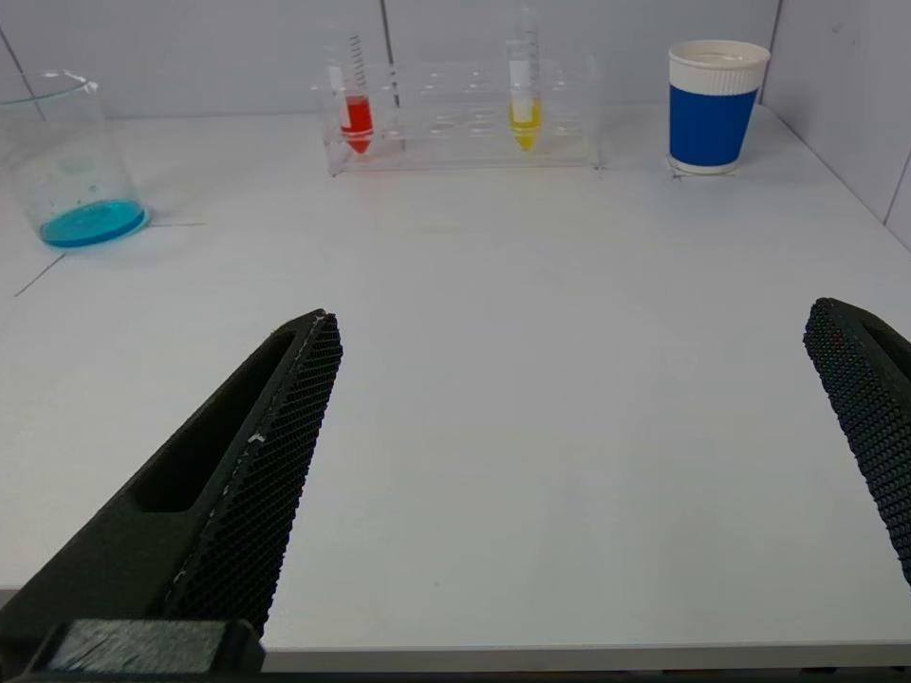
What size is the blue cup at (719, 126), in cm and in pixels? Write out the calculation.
Actual size ≈ 10.9 cm
Edges: (719, 40), (719, 173)
Size in the image = 173 − 40 = 133 px
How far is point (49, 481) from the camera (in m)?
0.27
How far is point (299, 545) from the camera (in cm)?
24.5
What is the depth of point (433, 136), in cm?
54.0
